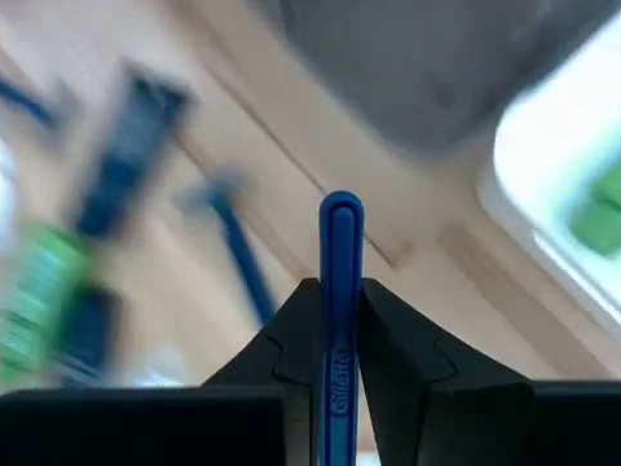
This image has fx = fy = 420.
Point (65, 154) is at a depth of 26.3 centimeters.
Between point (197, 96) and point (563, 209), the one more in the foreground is point (563, 209).
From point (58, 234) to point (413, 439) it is 24.2 centimeters.
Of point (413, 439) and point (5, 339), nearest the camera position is point (413, 439).
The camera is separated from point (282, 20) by 23.8 centimeters.
